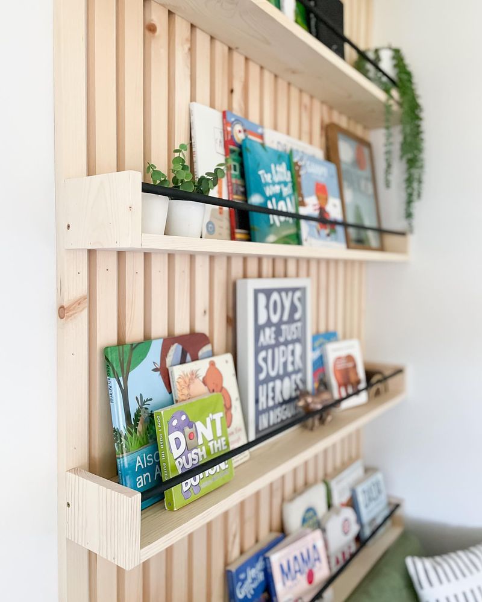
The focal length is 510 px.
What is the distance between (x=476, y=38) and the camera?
148cm

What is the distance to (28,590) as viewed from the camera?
0.76 metres

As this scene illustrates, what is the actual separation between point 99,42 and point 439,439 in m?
1.44

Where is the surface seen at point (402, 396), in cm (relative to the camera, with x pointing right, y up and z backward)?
(51, -30, -161)

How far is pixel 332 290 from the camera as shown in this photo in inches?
61.4

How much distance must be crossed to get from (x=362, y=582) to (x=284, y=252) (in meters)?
0.99

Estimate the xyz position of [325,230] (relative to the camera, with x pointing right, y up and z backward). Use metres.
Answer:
(0.22, 0.19, -1.34)

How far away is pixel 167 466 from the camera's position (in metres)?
0.82

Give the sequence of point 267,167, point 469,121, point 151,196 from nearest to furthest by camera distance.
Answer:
point 151,196
point 267,167
point 469,121

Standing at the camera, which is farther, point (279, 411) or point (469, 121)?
point (469, 121)

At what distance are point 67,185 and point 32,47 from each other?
0.20 meters

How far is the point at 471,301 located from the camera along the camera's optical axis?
153 cm

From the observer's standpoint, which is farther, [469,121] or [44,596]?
[469,121]

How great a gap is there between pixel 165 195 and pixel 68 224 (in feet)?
0.52

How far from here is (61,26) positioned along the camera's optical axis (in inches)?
29.5

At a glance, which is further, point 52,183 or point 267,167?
point 267,167

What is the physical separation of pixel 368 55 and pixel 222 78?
698mm

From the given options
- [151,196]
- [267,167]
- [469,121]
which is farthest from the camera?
[469,121]

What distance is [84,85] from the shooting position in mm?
783

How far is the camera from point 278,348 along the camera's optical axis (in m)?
1.22

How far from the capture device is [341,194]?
1.47 metres

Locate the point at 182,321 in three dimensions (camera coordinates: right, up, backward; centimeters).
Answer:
(-11, -4, -100)

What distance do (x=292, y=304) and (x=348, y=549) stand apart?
0.77 meters
